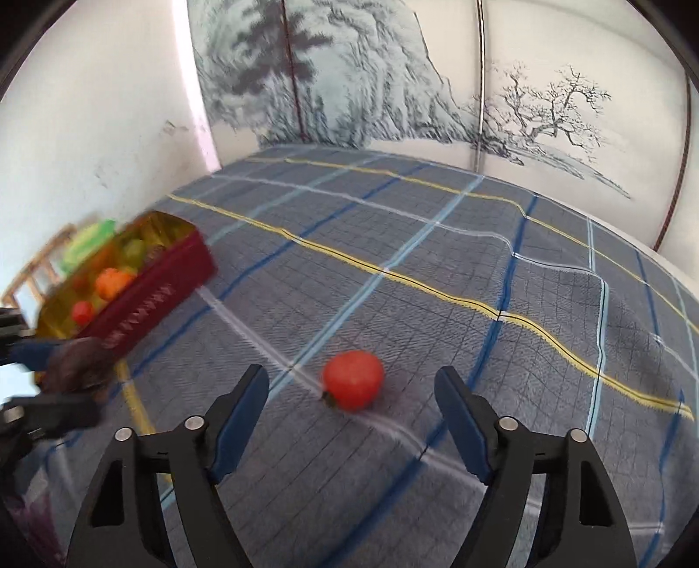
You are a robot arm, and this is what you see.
Checking: how far is pixel (389, 295) from my camera right now? Roughly is fine. Answer: 21 cm.
please estimate depth for pixel (220, 206)
Roughly is fine. Answer: 38 cm.
What is the distance between the camera and pixel (356, 78)? Roughly is fine. Answer: 50 cm.
Tell me the distance between the camera and pixel (523, 195). Roughly is fine. Answer: 35 cm.
Pixel (459, 249) vs pixel (511, 310), which is nearer the lens? Answer: Pixel (511, 310).
